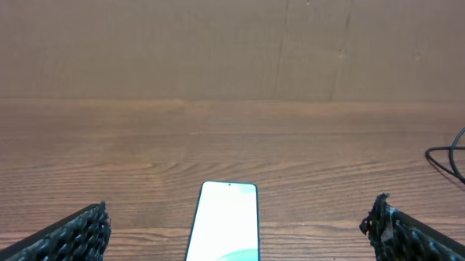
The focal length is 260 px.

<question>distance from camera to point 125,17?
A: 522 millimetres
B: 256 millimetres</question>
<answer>A: 522 millimetres</answer>
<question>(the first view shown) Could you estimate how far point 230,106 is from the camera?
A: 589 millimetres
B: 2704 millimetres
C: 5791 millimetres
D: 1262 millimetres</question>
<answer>A: 589 millimetres</answer>
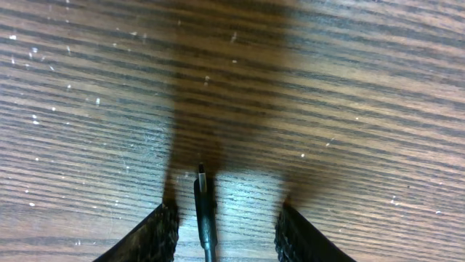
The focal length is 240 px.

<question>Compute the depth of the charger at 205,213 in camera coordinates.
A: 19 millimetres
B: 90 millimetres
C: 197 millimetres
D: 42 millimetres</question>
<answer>B: 90 millimetres</answer>
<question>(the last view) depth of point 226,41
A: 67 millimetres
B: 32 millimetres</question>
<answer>A: 67 millimetres</answer>
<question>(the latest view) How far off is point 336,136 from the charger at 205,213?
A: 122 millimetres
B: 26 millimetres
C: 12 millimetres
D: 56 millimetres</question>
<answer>D: 56 millimetres</answer>
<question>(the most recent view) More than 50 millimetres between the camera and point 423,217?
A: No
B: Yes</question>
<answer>B: Yes</answer>
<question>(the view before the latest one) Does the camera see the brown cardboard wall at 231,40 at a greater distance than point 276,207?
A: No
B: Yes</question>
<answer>B: Yes</answer>
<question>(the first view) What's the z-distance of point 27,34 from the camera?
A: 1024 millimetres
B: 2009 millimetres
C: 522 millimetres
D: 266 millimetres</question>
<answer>C: 522 millimetres</answer>
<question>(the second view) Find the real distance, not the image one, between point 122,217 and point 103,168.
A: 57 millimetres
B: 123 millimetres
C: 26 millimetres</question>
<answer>C: 26 millimetres</answer>
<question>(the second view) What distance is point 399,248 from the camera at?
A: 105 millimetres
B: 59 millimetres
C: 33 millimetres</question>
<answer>A: 105 millimetres</answer>
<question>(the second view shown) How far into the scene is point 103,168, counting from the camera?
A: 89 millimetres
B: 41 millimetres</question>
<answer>A: 89 millimetres</answer>
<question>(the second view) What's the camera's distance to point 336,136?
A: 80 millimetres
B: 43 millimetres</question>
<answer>A: 80 millimetres</answer>
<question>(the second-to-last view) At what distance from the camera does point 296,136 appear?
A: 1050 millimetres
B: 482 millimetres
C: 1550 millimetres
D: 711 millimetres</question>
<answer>B: 482 millimetres</answer>
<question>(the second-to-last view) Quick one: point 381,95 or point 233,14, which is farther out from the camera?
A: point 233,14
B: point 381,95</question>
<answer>B: point 381,95</answer>
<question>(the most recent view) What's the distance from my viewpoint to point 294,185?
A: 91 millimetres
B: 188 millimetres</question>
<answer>A: 91 millimetres</answer>
